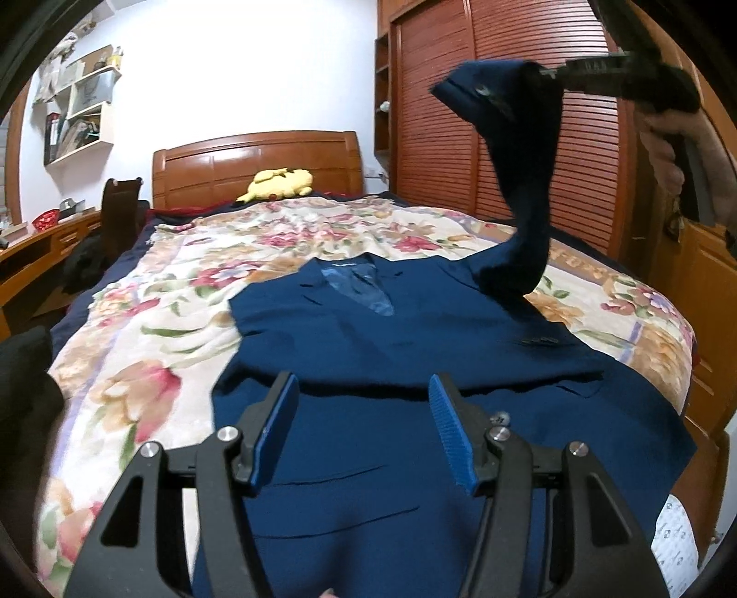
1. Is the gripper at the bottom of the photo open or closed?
The gripper is open, with its two jaws wide apart.
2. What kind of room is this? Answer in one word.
Bedroom
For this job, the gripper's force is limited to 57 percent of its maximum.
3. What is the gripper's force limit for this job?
57 percent of maximum
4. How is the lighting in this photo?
Bright indoor lighting
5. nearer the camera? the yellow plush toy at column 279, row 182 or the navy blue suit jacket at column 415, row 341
The navy blue suit jacket.
